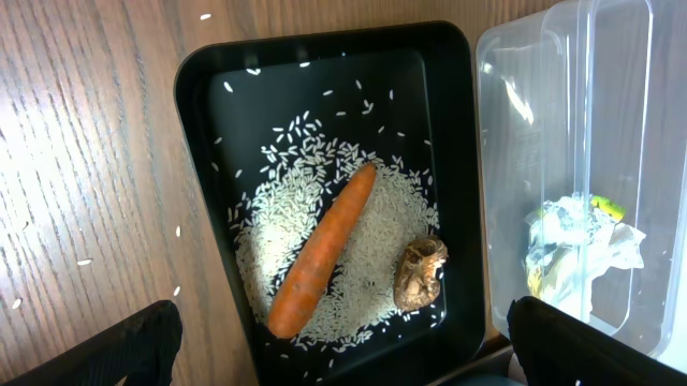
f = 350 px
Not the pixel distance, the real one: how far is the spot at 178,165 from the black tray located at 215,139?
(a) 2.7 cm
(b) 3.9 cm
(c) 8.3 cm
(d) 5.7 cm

a

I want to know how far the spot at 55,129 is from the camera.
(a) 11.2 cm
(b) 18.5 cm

b

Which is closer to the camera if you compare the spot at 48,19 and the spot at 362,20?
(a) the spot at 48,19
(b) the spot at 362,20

a

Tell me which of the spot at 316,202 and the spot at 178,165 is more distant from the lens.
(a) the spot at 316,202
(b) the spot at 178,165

a

